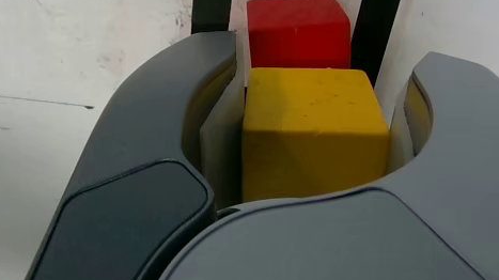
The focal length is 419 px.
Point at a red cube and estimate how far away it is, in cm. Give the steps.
Location: (296, 31)
Edge pixels: (248, 31), (351, 31)
Apparent span = 351 - 248 = 103 px
Actual span: about 4.0 cm
Distance from the camera = focal length * actual span / apparent span = 419 * 4.0 / 103 = 16.3 cm
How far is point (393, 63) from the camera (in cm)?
21.1
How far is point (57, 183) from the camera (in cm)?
25.1
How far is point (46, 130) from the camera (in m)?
0.234
